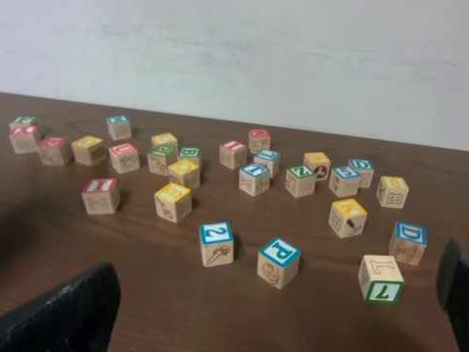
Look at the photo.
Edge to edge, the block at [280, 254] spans 1.7 inches.
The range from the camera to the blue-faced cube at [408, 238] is 12.8 inches.
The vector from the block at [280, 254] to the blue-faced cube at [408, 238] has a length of 5.4 inches.
